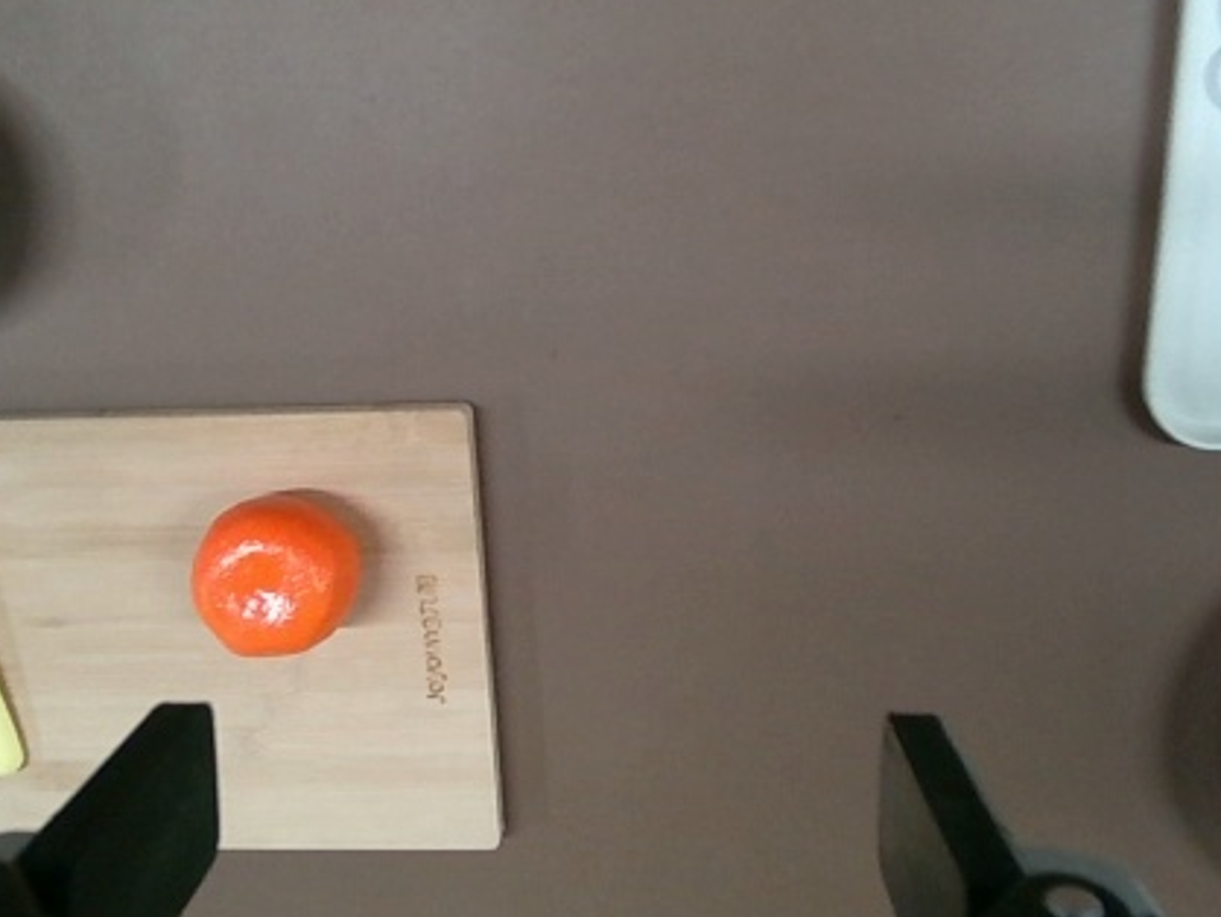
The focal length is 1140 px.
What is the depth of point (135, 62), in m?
0.527
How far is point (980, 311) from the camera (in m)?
0.534
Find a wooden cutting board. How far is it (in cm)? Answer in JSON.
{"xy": [357, 743], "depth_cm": 58.1}
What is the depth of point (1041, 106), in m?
0.513
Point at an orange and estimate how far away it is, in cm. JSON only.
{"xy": [278, 562], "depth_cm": 50.3}
